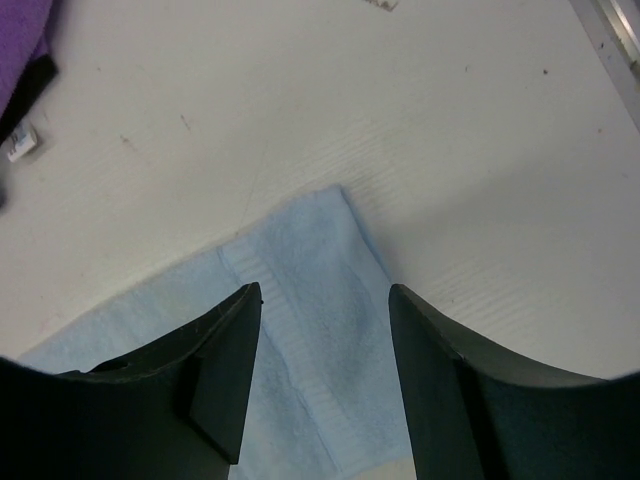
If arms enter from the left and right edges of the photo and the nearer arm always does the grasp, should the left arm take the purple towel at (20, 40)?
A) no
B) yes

B

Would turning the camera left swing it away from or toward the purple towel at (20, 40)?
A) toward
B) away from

A

